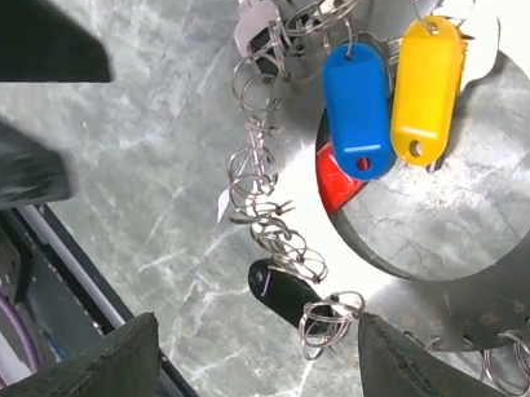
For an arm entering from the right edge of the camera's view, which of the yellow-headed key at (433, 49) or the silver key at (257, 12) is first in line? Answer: the yellow-headed key
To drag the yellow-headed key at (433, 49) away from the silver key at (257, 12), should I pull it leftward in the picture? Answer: no
